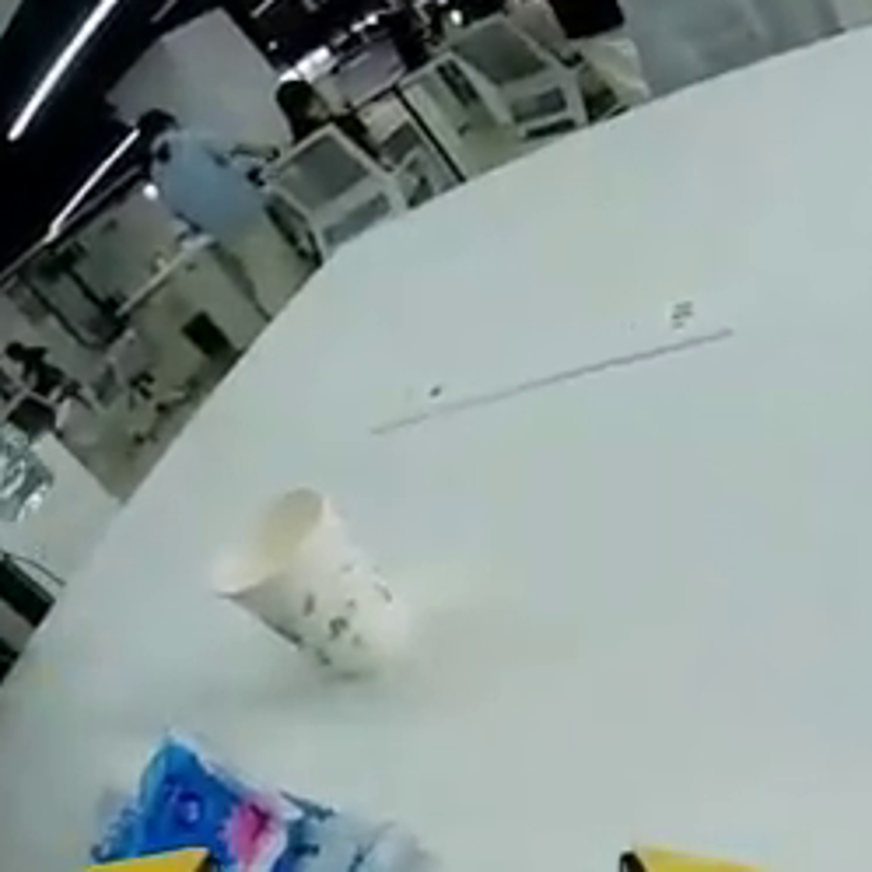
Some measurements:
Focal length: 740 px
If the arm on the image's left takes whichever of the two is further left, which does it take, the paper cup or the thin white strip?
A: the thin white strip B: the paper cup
B
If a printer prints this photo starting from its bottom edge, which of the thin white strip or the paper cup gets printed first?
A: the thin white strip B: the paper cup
B
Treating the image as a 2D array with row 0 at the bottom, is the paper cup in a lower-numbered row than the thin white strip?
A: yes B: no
A
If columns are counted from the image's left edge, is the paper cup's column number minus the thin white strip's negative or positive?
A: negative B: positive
A
